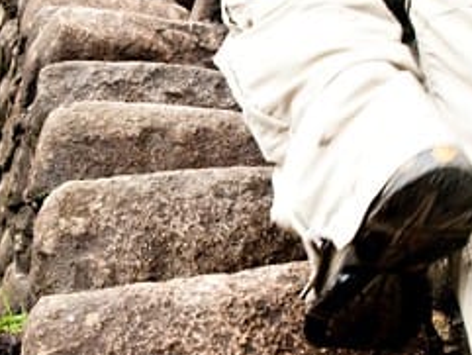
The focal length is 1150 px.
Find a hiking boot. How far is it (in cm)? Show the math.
Location: (394, 253)
Opposite edges: (322, 346), (467, 161)
Apparent size = sqrt((467 - 322)**2 + (346 - 161)**2) = 235 px
Actual size ~ 22.9 cm
Distance = focal length * actual size / apparent size = 1150 * 22.9 / 235 = 112.1 cm
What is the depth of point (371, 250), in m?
1.118
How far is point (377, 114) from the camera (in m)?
1.124
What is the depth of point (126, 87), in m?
2.117
